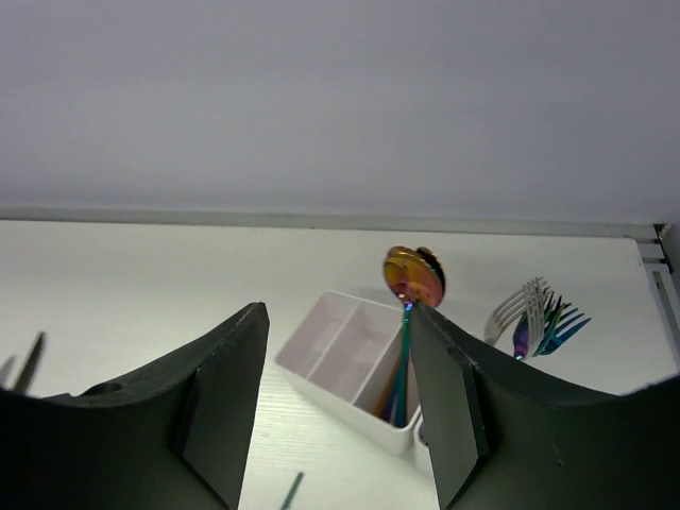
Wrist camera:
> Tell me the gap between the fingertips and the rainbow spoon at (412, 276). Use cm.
About 18.4 cm
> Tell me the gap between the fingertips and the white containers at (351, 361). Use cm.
About 31.3 cm
